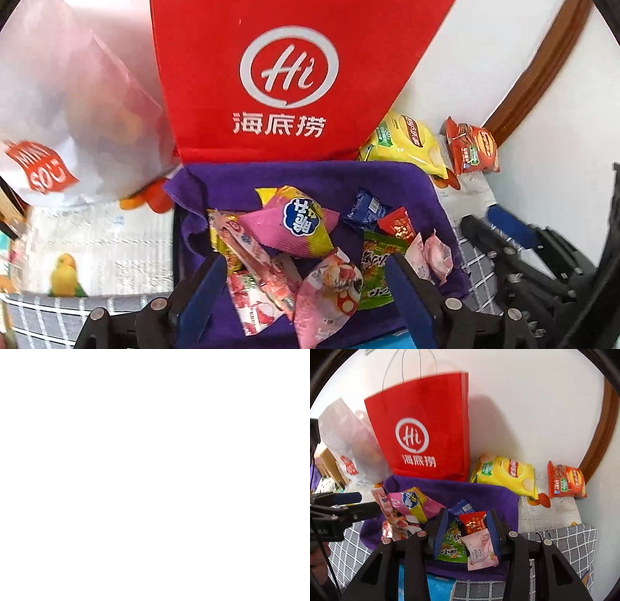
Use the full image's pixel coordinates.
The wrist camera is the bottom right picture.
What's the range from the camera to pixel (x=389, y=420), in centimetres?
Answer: I'd estimate 18.6 cm.
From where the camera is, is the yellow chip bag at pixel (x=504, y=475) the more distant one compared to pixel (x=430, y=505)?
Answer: Yes.
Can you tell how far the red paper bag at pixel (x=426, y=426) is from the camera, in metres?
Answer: That's 0.193 m.
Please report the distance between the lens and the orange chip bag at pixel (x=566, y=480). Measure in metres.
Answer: Close to 0.283 m.
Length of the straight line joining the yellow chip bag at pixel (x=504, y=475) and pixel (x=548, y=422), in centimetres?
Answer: That's roughly 21.3 cm.
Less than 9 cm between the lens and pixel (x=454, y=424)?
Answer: No.
